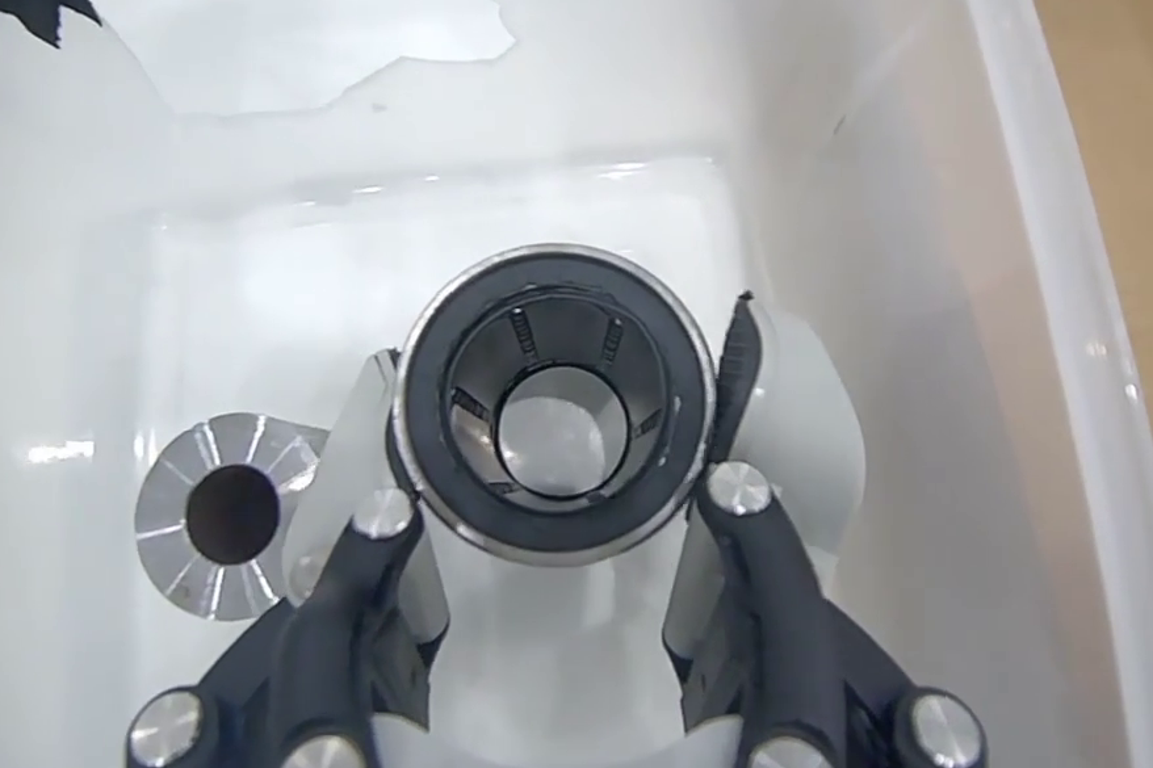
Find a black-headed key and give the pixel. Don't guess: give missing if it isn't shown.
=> missing
Any metal collet in view? (yes/no)
=> Yes.
